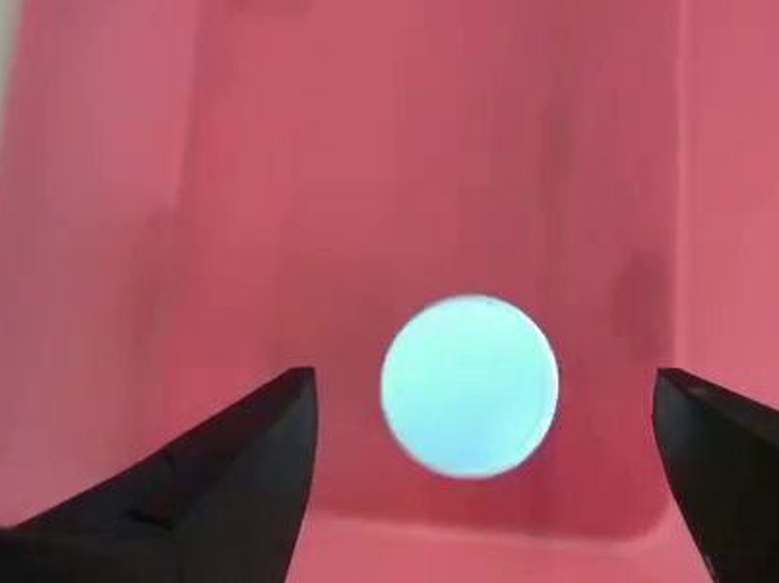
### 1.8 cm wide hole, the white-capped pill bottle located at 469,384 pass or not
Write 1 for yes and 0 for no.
0

